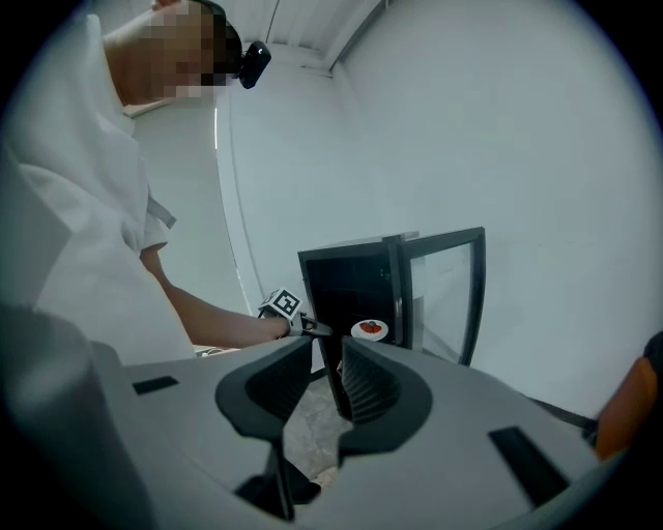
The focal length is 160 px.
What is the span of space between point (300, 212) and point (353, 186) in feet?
1.175

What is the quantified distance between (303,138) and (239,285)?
911 millimetres

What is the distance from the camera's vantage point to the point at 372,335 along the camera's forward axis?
57.6 cm

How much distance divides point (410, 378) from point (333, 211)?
2.937ft

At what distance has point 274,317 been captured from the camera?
33.4 cm

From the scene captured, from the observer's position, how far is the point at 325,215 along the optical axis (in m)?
0.871

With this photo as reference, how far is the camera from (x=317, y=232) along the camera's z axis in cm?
87.2

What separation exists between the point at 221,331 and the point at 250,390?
0.901 ft

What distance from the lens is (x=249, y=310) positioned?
32.54 inches

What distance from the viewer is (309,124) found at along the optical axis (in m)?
0.738

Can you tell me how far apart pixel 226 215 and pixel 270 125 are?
56.5 centimetres

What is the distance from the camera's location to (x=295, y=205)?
812 mm

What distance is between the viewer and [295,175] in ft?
2.560

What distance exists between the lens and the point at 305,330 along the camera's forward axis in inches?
14.09

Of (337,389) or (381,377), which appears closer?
(381,377)

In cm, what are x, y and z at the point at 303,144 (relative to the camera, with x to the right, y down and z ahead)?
(-16.9, -67.7, 75.6)

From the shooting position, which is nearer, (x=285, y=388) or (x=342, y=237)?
(x=285, y=388)

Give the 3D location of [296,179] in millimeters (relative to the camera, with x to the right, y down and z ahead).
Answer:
(-197, -460, 787)

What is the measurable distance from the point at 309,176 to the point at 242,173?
1.177ft

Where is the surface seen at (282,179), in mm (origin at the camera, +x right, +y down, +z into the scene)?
(-272, -452, 763)
